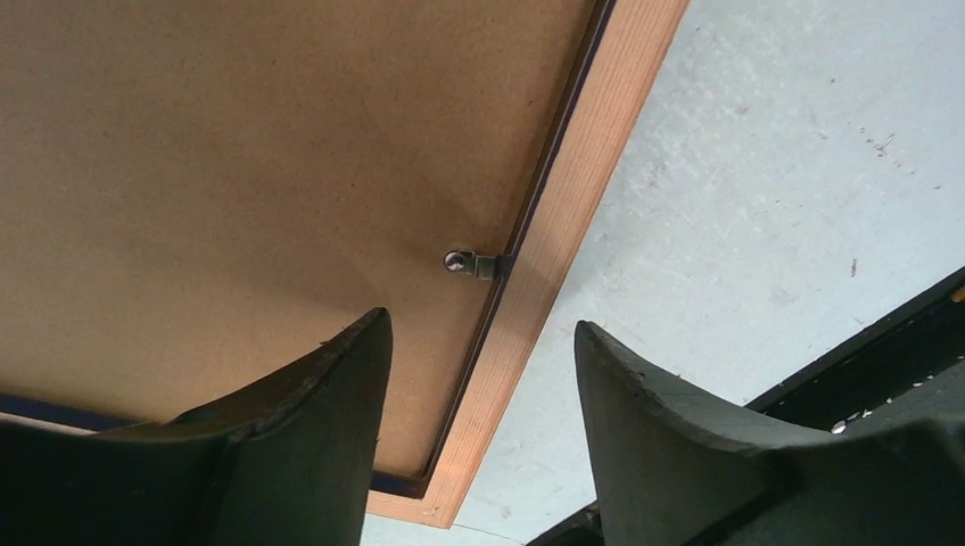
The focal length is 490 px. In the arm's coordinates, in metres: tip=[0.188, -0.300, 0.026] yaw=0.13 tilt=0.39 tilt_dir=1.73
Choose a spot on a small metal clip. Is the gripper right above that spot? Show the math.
Small metal clip: pixel (473, 264)
Where the gripper would land: (479, 323)
Error right in the image: about -0.002 m
Error up in the image: about 0.019 m
Image right, in the arm's axes = (cos(yaw), sin(yaw)) = (cos(0.13), sin(0.13)) = (0.992, 0.130)
Image up, in the arm's axes = (-sin(yaw), cos(yaw)) = (-0.130, 0.992)
Move = error right * image right + error up * image up = -0.002 * (0.992, 0.130) + 0.019 * (-0.130, 0.992) = (-0.004, 0.019) m
Target = tip + move = (0.188, -0.300) + (-0.004, 0.019) = (0.184, -0.281) m
Length of the move = sqrt((-0.004)^2 + 0.019^2) = 0.019 m
Lined up (within 0.02 m)? 0.019 < 0.02, so yes
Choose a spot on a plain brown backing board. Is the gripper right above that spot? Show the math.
Plain brown backing board: pixel (227, 172)
Where the gripper would land: (479, 323)
Error right in the image: about -0.069 m
Error up in the image: about 0.047 m
Image right, in the arm's axes = (cos(yaw), sin(yaw)) = (cos(0.13), sin(0.13)) = (0.992, 0.130)
Image up, in the arm's axes = (-sin(yaw), cos(yaw)) = (-0.130, 0.992)
Move = error right * image right + error up * image up = -0.069 * (0.992, 0.130) + 0.047 * (-0.130, 0.992) = (-0.075, 0.038) m
Target = tip + move = (0.188, -0.300) + (-0.075, 0.038) = (0.113, -0.262) m
Length of the move = sqrt((-0.075)^2 + 0.038^2) = 0.084 m
Lined up (within 0.02 m)? 0.084 >= 0.02, so no
